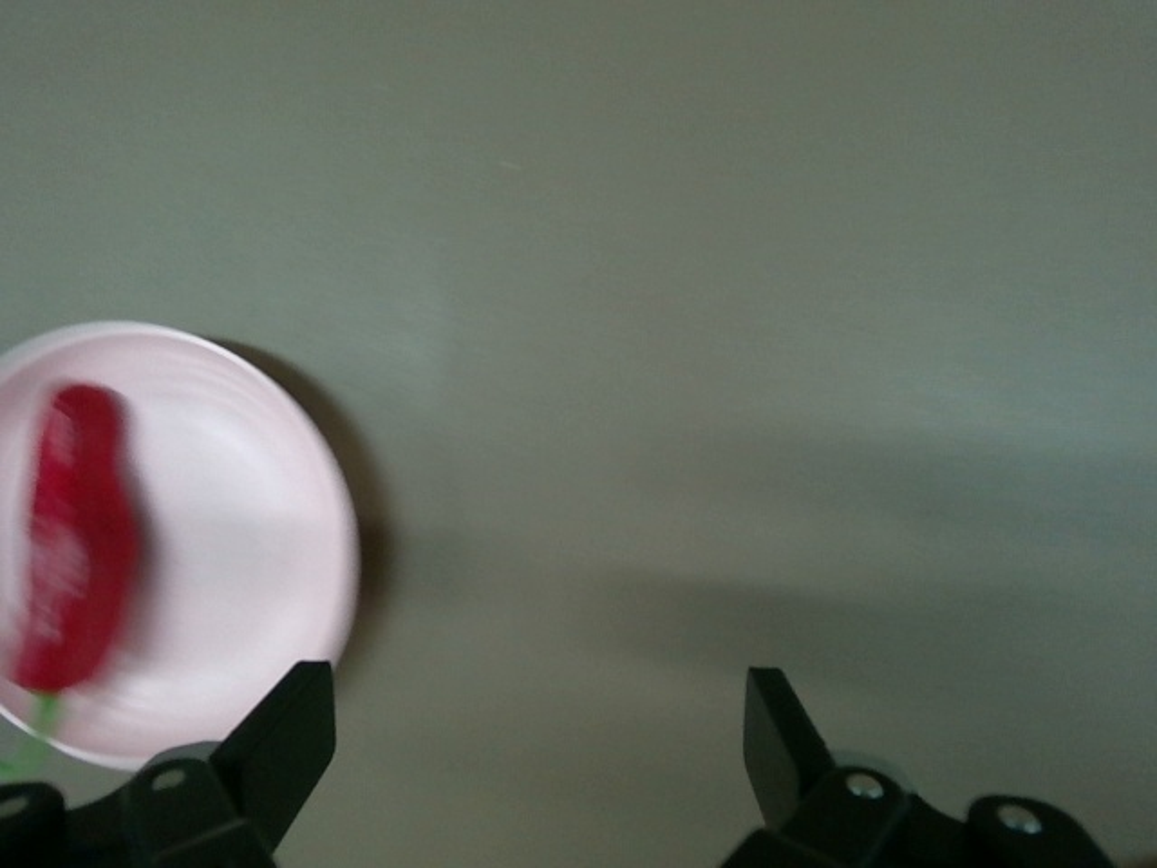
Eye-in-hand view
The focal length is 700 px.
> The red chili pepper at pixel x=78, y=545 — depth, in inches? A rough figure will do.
12 in
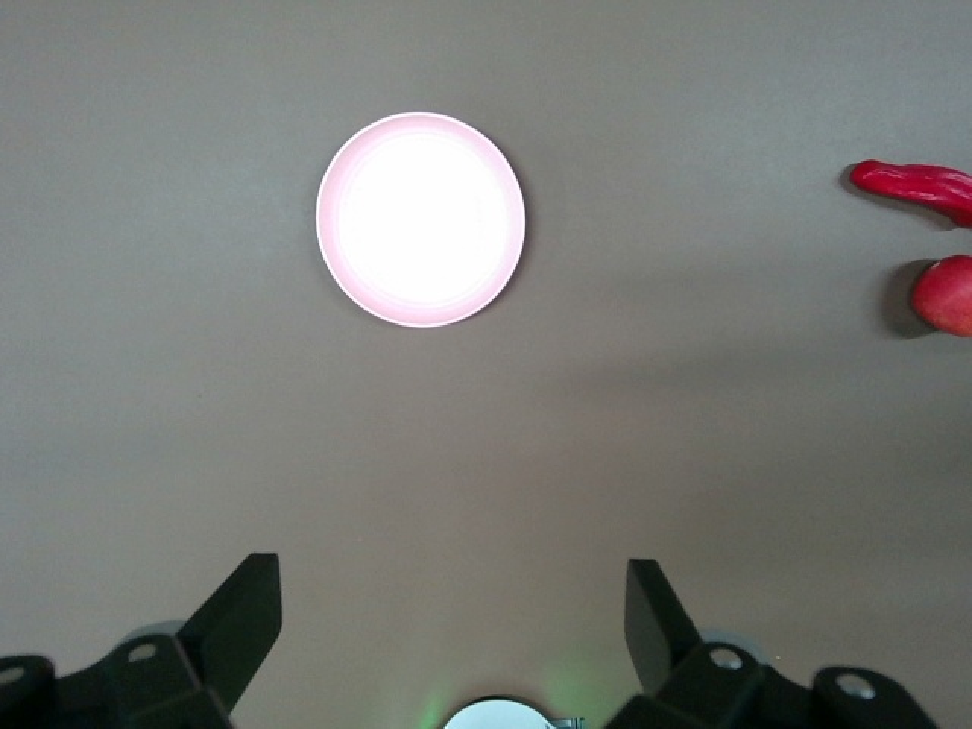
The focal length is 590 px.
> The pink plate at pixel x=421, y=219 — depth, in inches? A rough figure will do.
23 in
